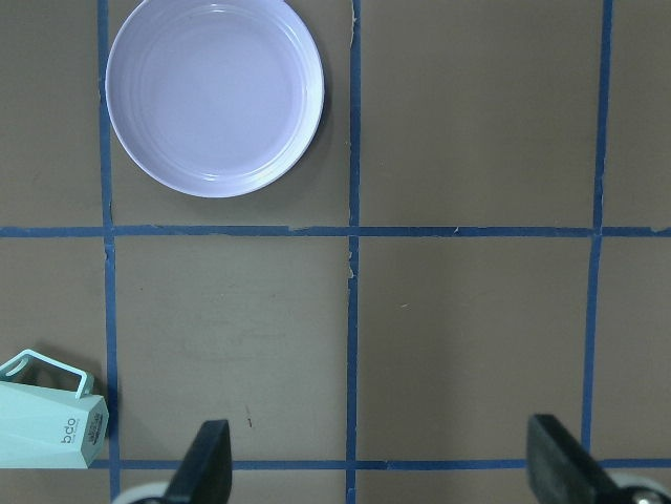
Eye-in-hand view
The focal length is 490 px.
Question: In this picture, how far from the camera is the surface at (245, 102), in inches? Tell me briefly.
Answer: The distance between the lens and the surface at (245, 102) is 18.5 in.

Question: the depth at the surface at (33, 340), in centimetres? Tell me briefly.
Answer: The estimated depth of the surface at (33, 340) from the camera is 48.9 cm.

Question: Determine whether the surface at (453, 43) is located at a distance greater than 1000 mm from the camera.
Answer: No

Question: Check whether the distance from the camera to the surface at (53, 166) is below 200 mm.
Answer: No

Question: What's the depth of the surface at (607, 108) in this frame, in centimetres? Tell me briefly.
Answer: The range from the camera to the surface at (607, 108) is 47.4 cm.

